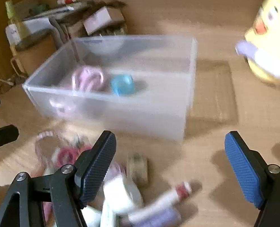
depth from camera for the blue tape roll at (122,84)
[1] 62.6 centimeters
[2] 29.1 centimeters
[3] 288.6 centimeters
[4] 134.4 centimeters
[2]

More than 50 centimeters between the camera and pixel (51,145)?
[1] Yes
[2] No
[2]

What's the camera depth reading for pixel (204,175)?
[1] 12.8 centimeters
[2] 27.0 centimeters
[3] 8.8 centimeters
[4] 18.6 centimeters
[4]

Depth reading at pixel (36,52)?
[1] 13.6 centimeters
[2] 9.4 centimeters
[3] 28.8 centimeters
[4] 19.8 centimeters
[3]

